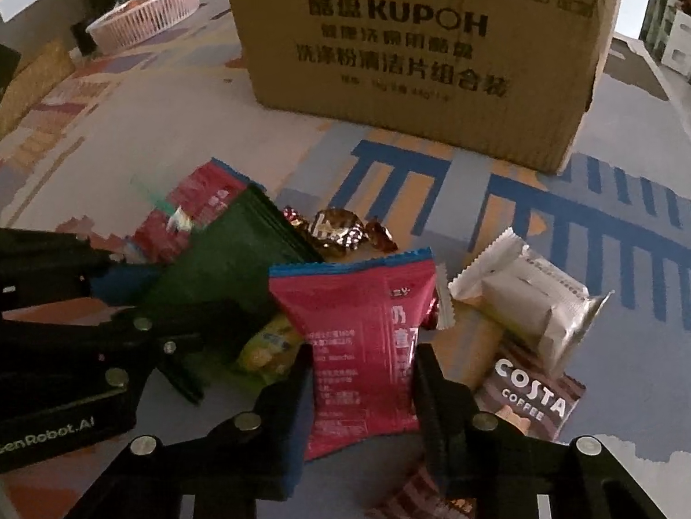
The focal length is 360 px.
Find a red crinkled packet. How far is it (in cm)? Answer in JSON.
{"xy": [360, 340], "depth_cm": 10.6}
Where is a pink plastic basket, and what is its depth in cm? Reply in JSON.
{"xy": [152, 11], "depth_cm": 44.7}
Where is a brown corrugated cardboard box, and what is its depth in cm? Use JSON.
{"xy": [418, 33], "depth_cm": 16.2}
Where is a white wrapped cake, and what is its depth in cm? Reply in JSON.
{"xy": [534, 305], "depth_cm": 13.0}
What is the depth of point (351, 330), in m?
0.107
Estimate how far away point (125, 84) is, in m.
0.358
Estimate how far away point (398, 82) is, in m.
0.196
